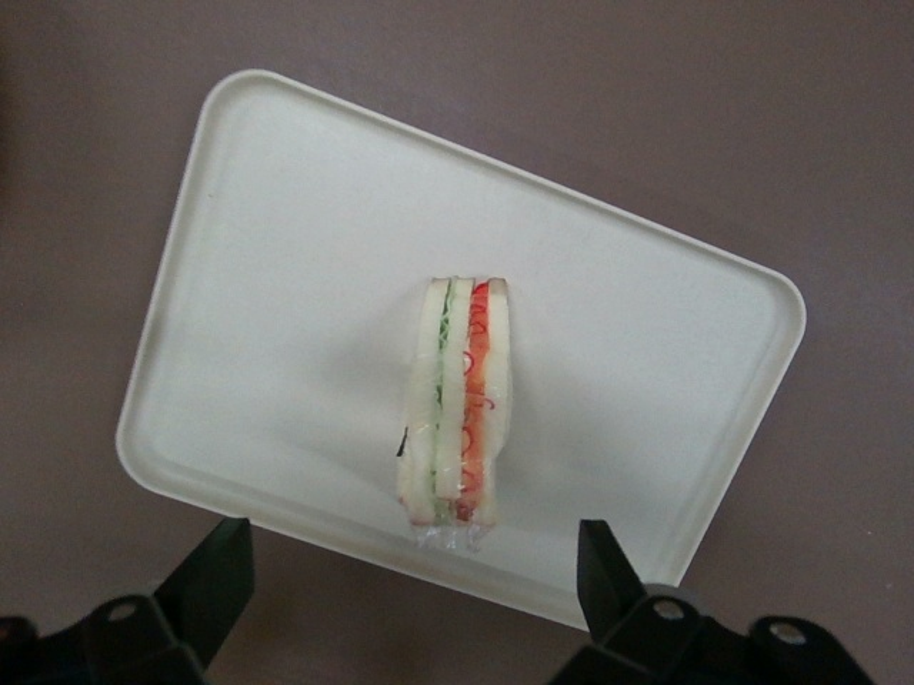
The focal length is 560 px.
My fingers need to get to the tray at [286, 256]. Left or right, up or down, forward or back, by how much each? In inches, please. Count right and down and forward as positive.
-3.6, -3.1, +7.2
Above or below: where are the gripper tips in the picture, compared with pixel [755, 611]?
above
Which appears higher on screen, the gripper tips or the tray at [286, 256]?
the tray at [286, 256]
